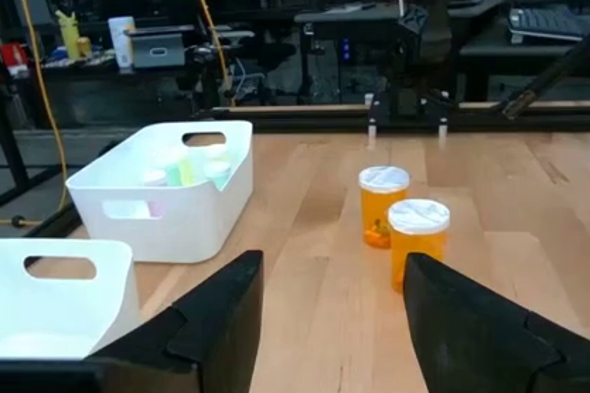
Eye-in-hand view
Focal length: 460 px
Sideways move to line up with the white cap near (419, 216), please.

Right: 0.084 m

How far forward along the gripper's axis does the white cap near (419, 216) sit relative to the gripper's fingertips?

About 0.227 m

